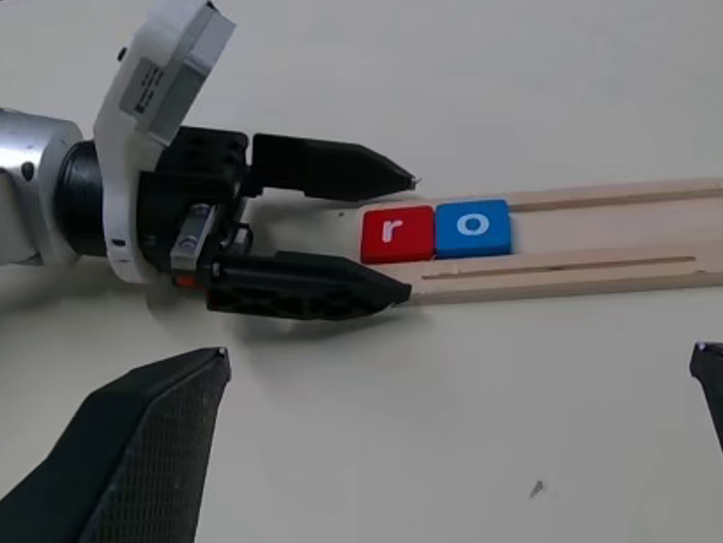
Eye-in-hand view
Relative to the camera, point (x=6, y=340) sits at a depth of 306 mm.
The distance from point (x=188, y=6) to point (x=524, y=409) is 176 mm.
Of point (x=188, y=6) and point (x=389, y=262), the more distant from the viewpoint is point (x=389, y=262).
